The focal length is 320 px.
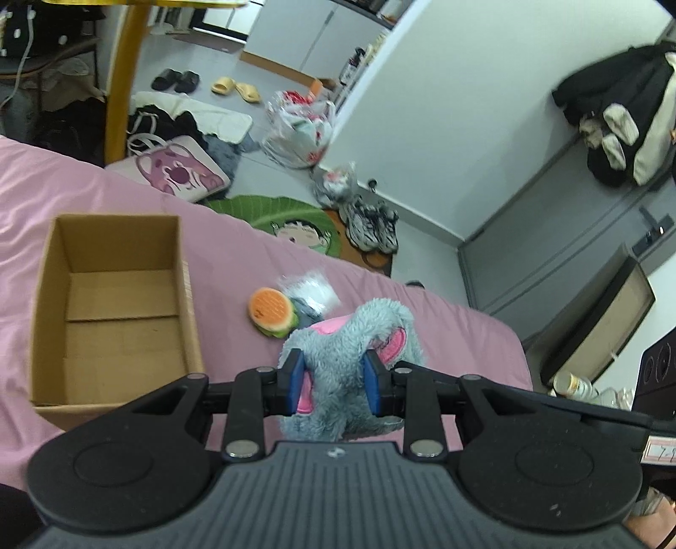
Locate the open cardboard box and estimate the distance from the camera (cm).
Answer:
(114, 304), 28.9 cm

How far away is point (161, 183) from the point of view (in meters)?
0.829

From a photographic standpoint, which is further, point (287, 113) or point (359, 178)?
point (359, 178)

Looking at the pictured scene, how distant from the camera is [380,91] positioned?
1.048 metres

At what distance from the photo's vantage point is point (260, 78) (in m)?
1.789

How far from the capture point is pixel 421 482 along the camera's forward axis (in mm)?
49

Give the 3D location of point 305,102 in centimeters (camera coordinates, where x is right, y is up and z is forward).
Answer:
(-15.6, 95.0, 146.6)

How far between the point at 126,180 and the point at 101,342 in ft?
0.825

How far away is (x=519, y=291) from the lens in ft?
3.922

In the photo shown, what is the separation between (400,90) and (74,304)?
1.219m

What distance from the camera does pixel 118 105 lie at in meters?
0.635

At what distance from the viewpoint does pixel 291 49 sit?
1.798 m

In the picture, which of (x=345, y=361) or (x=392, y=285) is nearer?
(x=345, y=361)

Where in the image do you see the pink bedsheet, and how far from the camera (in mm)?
(220, 270), 386 mm

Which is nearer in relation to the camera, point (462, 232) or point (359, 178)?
point (359, 178)

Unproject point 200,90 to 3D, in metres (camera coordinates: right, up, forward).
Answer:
(-0.745, 1.066, 1.392)

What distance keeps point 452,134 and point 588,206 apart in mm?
656

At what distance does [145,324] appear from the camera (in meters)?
0.299

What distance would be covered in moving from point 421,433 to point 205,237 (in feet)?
1.303
